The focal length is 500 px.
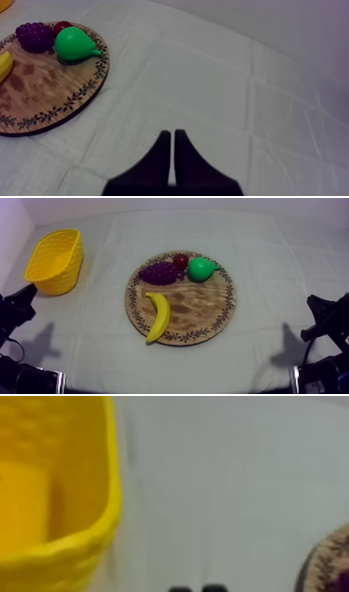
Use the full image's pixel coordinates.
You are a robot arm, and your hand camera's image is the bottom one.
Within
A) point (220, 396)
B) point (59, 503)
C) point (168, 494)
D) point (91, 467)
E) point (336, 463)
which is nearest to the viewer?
point (91, 467)

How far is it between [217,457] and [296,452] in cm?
11.8

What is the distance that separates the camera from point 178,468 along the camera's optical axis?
564mm

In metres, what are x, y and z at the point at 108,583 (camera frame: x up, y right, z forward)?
(-0.077, -0.057, 0.423)

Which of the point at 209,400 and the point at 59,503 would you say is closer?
the point at 59,503

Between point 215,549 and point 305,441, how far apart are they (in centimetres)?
26.1

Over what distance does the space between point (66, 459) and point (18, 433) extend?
2.23 inches

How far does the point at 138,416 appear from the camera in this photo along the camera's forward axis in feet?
2.07

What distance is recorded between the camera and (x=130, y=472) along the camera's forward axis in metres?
0.54

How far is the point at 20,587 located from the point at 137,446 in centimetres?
31.0

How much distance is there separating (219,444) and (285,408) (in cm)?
16.8

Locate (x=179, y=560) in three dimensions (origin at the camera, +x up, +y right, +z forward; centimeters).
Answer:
(-6.1, 0.5, 45.9)

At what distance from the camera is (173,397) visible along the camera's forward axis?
683 mm

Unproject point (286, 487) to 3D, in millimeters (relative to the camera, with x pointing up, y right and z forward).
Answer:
(9, 131, 573)

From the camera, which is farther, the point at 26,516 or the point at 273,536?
the point at 273,536

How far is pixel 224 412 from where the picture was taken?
679 millimetres

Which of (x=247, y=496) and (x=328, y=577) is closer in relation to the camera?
(x=328, y=577)

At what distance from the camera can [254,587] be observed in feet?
1.47

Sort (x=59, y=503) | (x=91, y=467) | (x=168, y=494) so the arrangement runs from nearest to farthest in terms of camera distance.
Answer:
(x=91, y=467)
(x=59, y=503)
(x=168, y=494)

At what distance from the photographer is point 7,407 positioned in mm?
449

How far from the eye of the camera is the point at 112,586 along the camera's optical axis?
0.42 m

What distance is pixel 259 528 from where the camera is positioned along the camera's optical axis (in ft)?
1.68
